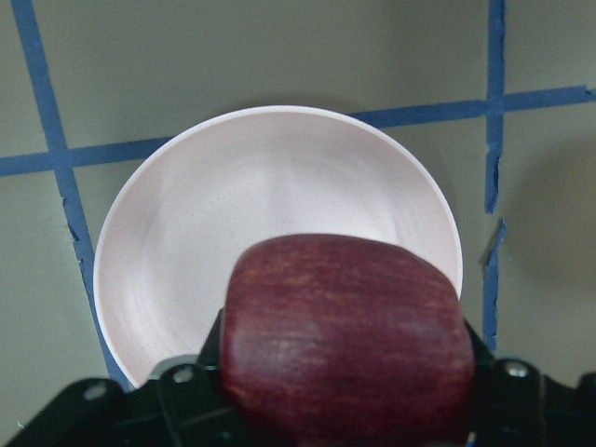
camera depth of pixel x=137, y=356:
247 millimeters
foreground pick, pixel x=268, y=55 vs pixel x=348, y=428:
pixel x=348, y=428
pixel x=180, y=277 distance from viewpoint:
251 millimeters
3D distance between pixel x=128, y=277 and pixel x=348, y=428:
176 millimeters
